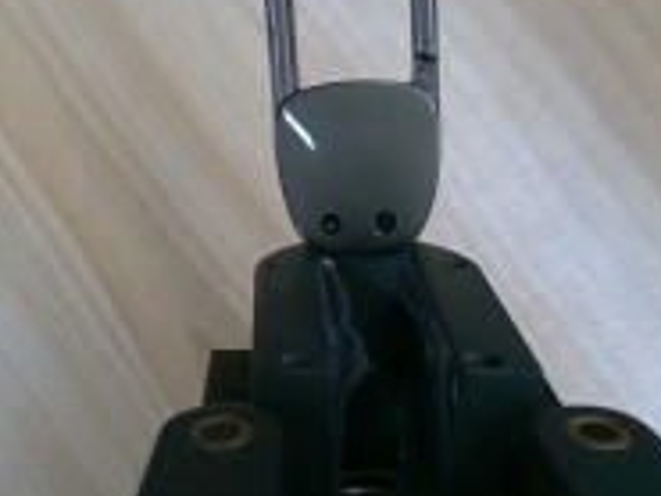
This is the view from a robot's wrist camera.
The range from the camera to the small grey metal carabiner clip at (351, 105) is 10 cm.
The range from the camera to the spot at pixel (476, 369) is 8 cm.
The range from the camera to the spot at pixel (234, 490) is 6 cm.
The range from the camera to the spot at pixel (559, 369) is 18 cm.
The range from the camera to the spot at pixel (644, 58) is 19 cm.
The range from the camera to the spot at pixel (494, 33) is 19 cm.
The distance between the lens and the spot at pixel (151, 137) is 19 cm.
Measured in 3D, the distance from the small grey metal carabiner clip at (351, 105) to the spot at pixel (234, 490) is 6 cm.
